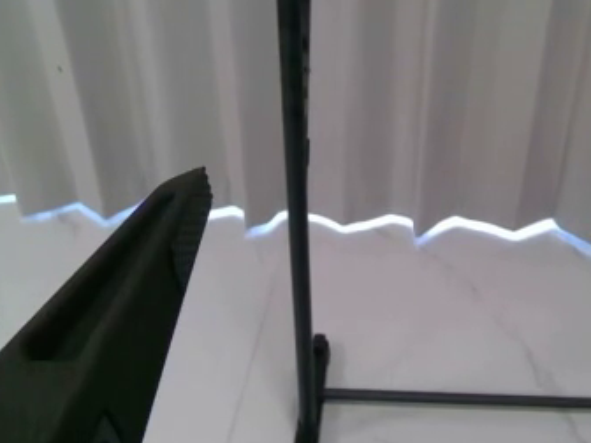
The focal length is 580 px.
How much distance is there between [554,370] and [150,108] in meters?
1.03

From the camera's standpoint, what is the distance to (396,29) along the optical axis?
3.910ft

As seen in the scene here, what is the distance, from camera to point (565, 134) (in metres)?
1.27

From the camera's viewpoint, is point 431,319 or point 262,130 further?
point 262,130

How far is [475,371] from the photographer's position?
3.279ft

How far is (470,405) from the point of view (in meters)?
0.94

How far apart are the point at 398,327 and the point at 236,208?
0.56m

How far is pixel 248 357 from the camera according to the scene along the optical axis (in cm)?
105.7

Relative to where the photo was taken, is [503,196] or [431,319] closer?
[431,319]

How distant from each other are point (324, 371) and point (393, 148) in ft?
1.95

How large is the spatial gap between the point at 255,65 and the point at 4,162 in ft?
2.24

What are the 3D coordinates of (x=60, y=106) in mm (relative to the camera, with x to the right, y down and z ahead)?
(-526, -265, 1382)

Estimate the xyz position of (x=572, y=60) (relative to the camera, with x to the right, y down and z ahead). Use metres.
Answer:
(0.606, -0.353, 1.165)

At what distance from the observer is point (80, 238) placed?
4.545ft

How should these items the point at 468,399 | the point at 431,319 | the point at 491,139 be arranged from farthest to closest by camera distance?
1. the point at 491,139
2. the point at 431,319
3. the point at 468,399

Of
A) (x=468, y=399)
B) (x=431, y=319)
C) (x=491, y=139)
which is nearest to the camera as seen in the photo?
(x=468, y=399)

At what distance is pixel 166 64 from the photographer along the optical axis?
1.29 m

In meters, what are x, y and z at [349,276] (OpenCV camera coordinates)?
(0.120, 0.118, 1.237)

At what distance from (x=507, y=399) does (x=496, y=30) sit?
0.75 m

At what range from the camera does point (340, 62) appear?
1240mm

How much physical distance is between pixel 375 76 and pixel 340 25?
13.6 centimetres

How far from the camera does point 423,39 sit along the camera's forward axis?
3.884 feet
